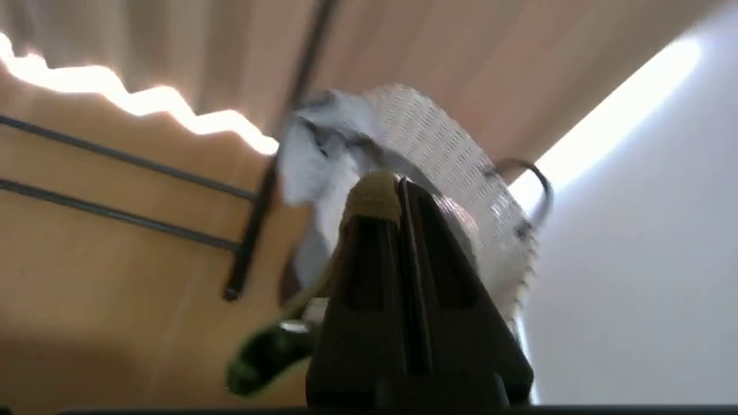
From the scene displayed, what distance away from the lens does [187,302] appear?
72.0 cm

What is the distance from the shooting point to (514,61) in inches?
37.19

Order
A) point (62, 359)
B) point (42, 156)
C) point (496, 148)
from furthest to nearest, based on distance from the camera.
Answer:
point (496, 148) > point (42, 156) > point (62, 359)

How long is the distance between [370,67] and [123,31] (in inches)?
22.59

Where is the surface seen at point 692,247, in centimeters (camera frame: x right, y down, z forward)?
(58.3, 7.1, 66.5)

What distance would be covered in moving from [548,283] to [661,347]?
0.272m

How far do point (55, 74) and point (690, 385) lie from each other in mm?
1430

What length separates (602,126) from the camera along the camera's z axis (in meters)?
0.874

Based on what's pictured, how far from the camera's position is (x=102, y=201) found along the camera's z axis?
2.479 ft

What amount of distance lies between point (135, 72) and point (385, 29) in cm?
62.0

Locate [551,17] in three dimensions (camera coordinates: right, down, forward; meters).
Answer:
(0.418, -0.431, 0.844)

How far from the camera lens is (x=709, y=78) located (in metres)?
0.719

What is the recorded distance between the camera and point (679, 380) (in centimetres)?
63.6

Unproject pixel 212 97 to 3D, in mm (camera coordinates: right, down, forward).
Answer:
(-406, -290, 980)

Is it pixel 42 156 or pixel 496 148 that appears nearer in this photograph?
pixel 42 156

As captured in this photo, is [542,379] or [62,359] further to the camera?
[542,379]

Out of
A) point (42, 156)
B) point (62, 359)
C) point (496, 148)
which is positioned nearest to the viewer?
point (62, 359)

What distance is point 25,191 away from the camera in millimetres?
707

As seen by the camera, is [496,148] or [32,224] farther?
[496,148]

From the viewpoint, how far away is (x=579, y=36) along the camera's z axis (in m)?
0.866

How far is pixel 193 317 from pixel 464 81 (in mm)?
851

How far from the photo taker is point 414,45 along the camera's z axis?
2.977 feet

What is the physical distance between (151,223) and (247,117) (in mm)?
392
